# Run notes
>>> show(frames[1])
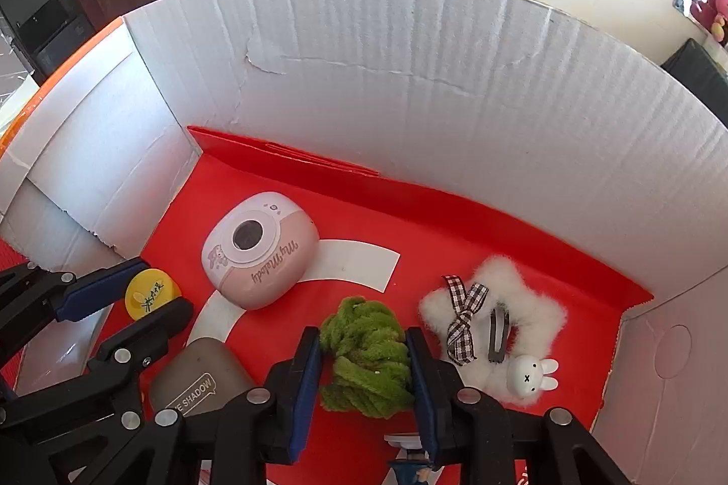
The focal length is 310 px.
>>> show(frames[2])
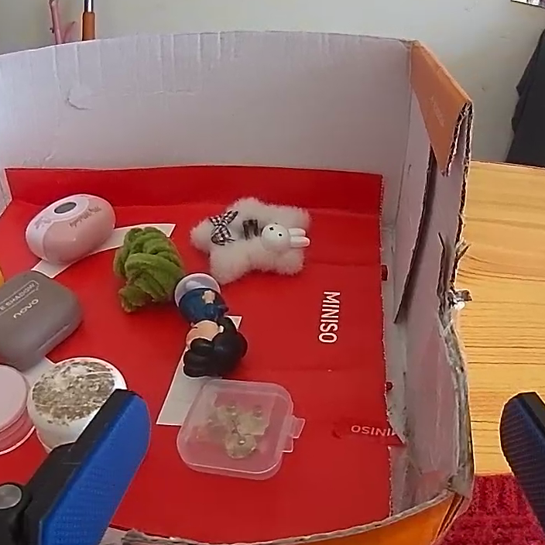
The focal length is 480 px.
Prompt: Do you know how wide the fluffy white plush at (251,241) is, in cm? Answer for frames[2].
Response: ~6.1 cm

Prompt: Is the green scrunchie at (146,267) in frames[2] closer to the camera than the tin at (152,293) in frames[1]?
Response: no

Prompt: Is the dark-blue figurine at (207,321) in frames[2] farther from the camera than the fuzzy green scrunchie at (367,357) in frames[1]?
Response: yes

